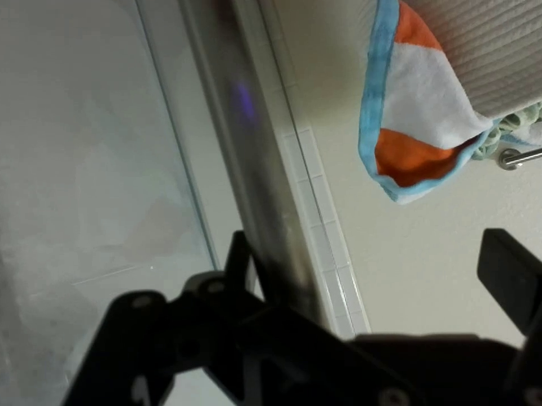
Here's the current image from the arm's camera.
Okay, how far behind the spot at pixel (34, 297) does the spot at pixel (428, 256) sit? 77.6 cm
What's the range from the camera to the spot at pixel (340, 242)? 96.2 cm
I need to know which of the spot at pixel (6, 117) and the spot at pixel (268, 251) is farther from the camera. The spot at pixel (6, 117)
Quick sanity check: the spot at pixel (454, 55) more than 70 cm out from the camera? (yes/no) No
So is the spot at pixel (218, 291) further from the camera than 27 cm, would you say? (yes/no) No
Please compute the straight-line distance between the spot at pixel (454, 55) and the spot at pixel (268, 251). 35.7 cm
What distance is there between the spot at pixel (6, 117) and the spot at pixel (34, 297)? 7.1 cm
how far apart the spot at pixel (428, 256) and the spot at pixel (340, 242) 20.7 cm
